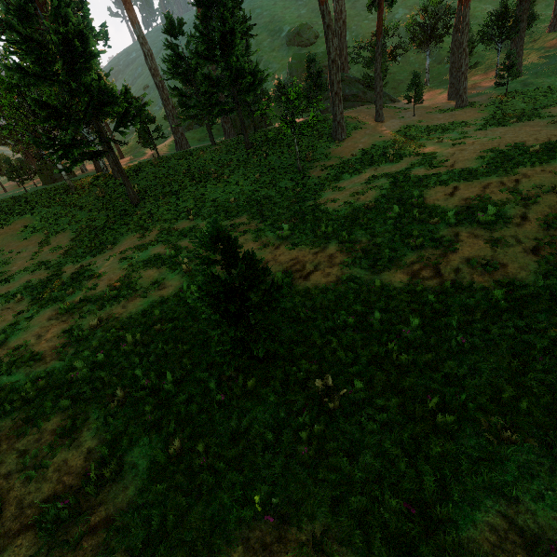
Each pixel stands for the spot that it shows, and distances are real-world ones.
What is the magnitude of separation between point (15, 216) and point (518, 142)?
33980mm

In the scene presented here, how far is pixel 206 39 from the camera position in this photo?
2191 cm

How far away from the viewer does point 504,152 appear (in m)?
14.9

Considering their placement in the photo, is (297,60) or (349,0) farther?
(349,0)

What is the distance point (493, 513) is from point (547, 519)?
0.57 m

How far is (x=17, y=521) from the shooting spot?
5.23m

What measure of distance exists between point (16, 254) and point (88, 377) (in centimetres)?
1737

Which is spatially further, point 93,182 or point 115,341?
point 93,182

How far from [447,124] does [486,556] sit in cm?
3004

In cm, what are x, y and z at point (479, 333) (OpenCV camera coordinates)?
(428, 118, 640)

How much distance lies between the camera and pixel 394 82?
43.0 meters

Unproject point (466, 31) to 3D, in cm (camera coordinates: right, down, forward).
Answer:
(1608, -2120, 2545)

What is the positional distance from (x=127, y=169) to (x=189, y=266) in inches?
826

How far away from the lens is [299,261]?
11.1m

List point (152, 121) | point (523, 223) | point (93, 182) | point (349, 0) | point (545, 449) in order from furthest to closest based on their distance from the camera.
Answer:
point (349, 0), point (152, 121), point (93, 182), point (523, 223), point (545, 449)

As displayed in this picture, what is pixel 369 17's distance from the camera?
53.2 meters

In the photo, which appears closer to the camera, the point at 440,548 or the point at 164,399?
the point at 440,548

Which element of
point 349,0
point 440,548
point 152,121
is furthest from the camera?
point 349,0

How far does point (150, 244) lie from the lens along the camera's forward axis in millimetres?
16343

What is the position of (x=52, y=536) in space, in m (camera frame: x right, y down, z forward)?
(-3.67, 4.20, 4.86)

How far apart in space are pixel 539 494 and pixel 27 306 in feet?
56.2

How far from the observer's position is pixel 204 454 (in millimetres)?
5310

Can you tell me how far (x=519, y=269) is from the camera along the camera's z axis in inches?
323
